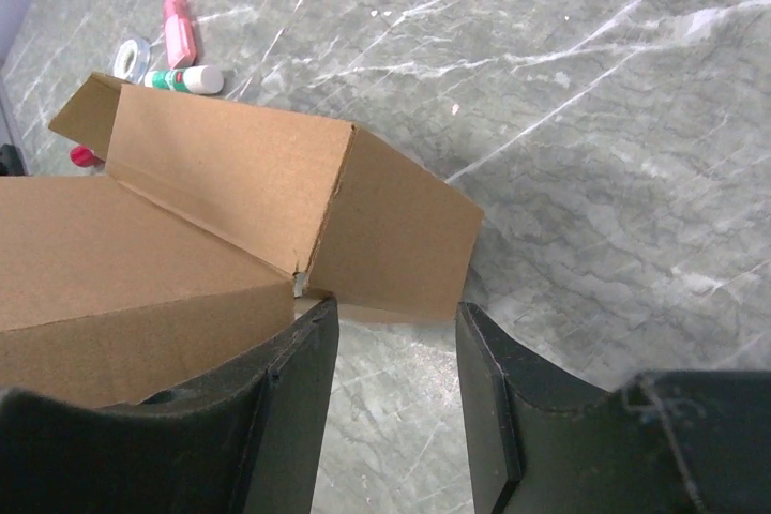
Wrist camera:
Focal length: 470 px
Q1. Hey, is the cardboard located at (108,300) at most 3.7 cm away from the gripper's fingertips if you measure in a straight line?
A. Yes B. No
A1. B

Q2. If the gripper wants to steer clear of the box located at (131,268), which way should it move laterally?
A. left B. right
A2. B

